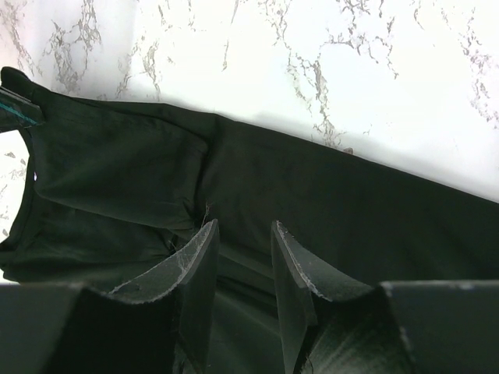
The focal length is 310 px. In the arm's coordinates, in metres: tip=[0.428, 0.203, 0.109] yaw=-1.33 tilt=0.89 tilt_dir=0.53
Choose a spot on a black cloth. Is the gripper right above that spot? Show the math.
Black cloth: pixel (312, 195)
Where the gripper would land: (283, 211)
Offset right in the picture ≈ 0.022 m
Offset up in the picture ≈ 0.012 m
Picture right, in the arm's axes = (cos(yaw), sin(yaw)) = (cos(-1.33), sin(-1.33)) = (0.238, -0.971)
Picture up, in the arm's axes = (-sin(yaw), cos(yaw)) = (0.971, 0.238)
Move = offset right × picture right + offset up × picture up = 0.022 × (0.238, -0.971) + 0.012 × (0.971, 0.238) = (0.017, -0.019) m
Goal = tip + move = (0.428, 0.203) + (0.017, -0.019) = (0.445, 0.184) m
Length of the move = √(0.017² + (-0.019)²) = 0.025 m
Lined up (within 0.02 m)? 0.025 ≥ 0.02, so no
